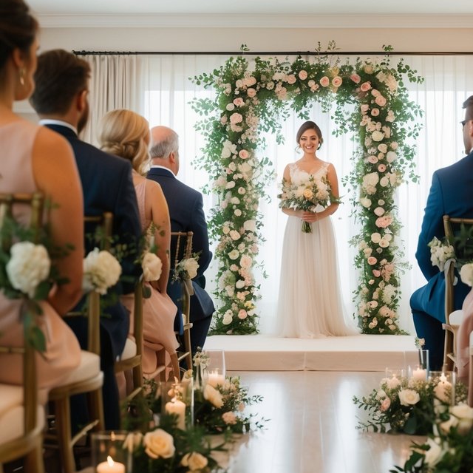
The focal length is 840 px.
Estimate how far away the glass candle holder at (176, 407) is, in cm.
356.1
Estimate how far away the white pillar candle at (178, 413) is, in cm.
350.8
